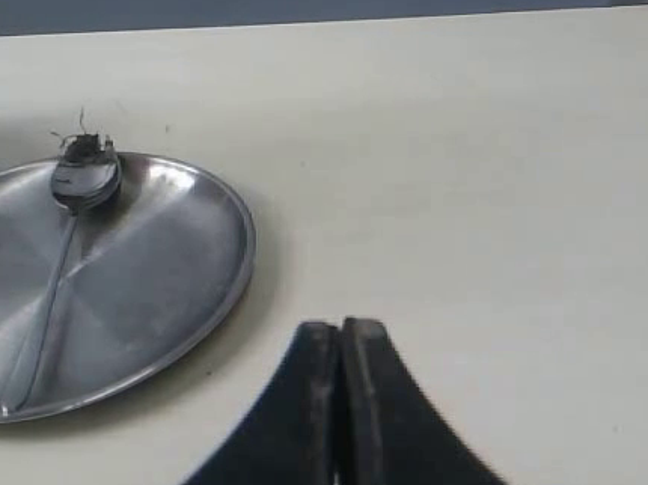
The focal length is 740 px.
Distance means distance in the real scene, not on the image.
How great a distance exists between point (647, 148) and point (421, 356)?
0.794ft

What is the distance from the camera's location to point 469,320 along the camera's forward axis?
0.374m

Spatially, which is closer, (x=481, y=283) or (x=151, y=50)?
(x=481, y=283)

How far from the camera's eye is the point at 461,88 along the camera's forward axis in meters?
0.558

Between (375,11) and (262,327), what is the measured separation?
63.6 centimetres

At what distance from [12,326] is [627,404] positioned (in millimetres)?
290

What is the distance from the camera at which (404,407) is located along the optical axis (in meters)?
0.090

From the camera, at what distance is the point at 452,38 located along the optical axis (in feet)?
2.056

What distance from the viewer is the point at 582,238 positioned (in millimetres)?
419

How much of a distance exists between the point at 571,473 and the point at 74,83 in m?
0.459

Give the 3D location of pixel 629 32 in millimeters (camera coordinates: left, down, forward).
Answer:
(-263, -181, 624)

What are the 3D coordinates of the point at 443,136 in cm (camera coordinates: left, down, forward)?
(-8.3, -7.3, 50.6)

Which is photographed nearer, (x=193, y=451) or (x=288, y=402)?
(x=288, y=402)

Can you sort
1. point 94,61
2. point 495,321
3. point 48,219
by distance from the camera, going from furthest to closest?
point 94,61 → point 48,219 → point 495,321

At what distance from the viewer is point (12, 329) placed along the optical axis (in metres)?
0.374

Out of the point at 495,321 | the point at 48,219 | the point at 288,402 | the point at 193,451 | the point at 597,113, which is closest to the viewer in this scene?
the point at 288,402

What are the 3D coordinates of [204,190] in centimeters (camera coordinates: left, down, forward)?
(7.1, -3.1, 44.1)

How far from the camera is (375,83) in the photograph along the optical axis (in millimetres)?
569

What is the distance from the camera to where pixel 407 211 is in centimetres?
44.3

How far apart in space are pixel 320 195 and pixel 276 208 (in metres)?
0.029

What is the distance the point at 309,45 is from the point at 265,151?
167 mm

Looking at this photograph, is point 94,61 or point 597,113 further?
point 94,61

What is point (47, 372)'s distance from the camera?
0.351m
